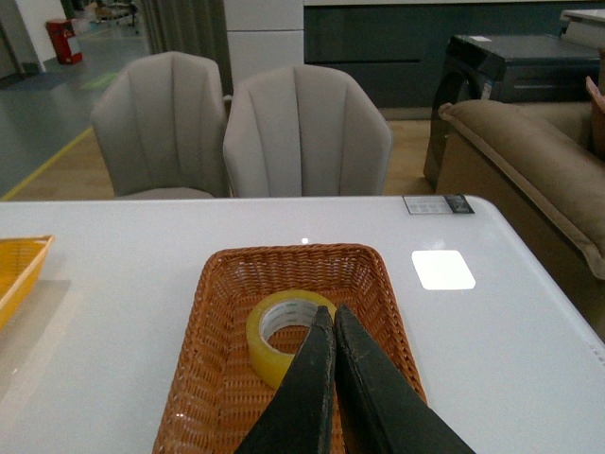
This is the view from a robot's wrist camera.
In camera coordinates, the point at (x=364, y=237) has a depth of 26.7 in.
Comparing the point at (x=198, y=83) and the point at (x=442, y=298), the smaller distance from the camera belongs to the point at (x=442, y=298).
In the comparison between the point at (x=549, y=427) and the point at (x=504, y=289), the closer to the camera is the point at (x=549, y=427).
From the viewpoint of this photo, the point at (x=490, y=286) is 23.0 in away.
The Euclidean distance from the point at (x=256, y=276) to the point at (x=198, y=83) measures 36.0 in.
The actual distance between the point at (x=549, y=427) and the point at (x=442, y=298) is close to 7.7 in.
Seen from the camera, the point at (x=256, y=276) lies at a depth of 20.9 in.
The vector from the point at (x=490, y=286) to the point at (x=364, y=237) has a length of 8.6 in.
